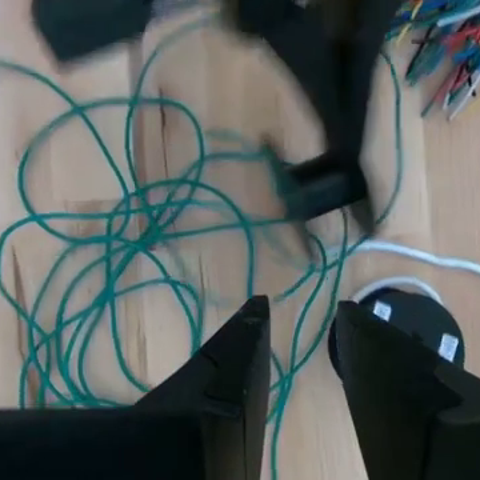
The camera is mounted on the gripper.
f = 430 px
Ignoring sideways offset, the small black spool at <415, 314> is ahead of the fingertips along the tool axis by 4 inches.
Aligning the TCP with the small black spool at <415, 314> requires a shift to the right.
